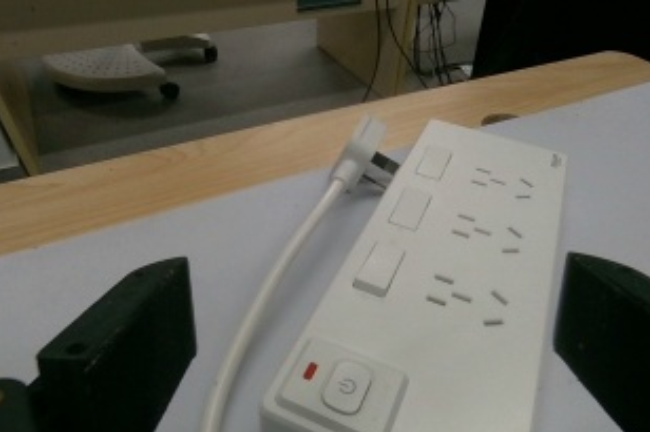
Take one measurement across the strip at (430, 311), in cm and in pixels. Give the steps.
Actual size: about 8.8 cm
Edge pixels: (322, 296), (544, 328)
Apparent size = sqrt((544 - 322)^2 + (328 - 296)^2) = 224 px
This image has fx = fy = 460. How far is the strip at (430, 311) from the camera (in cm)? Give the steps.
Distance = focal length * actual size / apparent size = 460 * 8.8 / 224 = 18.1 cm
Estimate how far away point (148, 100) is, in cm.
164.2
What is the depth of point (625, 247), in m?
0.250
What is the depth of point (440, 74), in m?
1.783
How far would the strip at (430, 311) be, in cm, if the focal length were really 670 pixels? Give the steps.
Distance = focal length * actual size / apparent size = 670 * 8.8 / 224 = 26.3 cm
